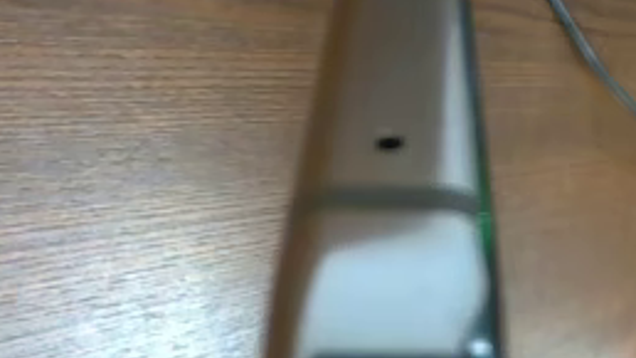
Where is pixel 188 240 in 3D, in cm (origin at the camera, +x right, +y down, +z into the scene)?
(-3.9, 1.9, 25.7)

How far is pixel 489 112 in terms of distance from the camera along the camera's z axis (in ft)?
1.152

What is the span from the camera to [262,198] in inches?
10.75

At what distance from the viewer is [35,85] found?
209mm

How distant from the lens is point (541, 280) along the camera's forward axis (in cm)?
43.7

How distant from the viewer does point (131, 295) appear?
0.815ft

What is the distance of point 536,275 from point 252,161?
0.227 metres

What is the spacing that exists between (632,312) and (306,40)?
39.6 centimetres

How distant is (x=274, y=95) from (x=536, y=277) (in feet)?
0.762

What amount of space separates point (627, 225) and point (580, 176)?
93 mm

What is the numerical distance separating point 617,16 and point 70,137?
30.2cm

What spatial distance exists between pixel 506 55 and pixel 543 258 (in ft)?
0.445

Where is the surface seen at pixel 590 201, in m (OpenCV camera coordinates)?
(0.159, 0.013, 0.450)

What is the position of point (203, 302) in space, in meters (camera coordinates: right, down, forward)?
(-0.036, 0.040, 0.269)

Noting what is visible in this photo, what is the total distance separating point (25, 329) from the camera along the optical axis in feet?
0.747

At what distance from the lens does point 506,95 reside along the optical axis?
357 mm

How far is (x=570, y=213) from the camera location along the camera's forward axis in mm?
439

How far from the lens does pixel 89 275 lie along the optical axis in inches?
9.30
